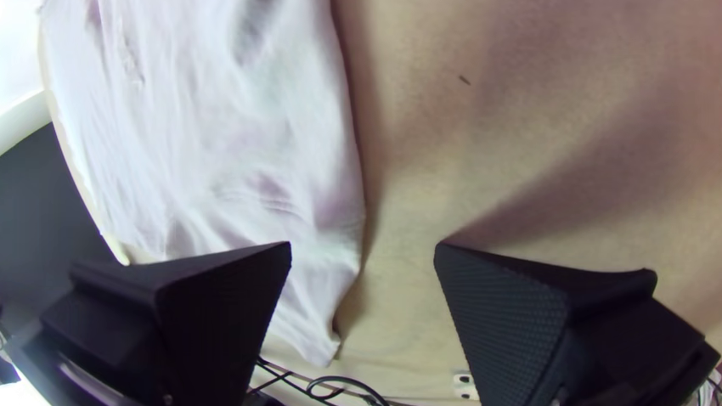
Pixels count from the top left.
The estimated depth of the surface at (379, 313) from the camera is 15.7 cm.
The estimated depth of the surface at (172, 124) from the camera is 14.2 cm.
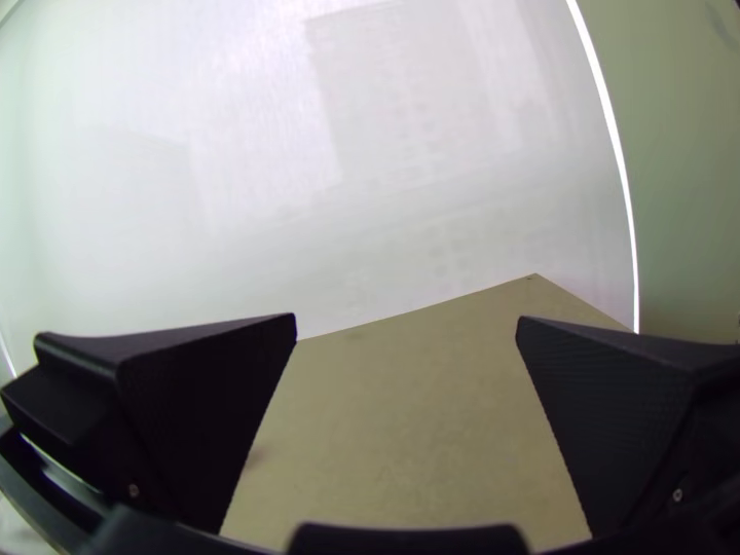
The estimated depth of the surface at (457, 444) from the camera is 26.1 cm.
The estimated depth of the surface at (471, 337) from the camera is 42.6 cm.
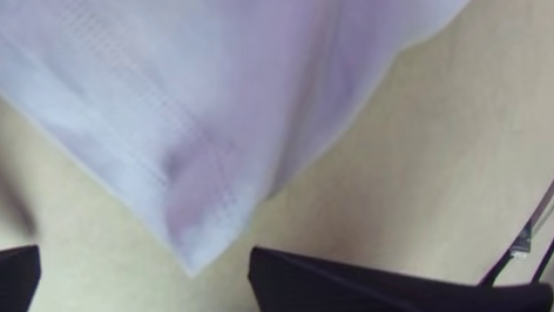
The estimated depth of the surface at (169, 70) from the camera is 10.8 cm.
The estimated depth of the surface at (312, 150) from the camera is 14.1 cm.
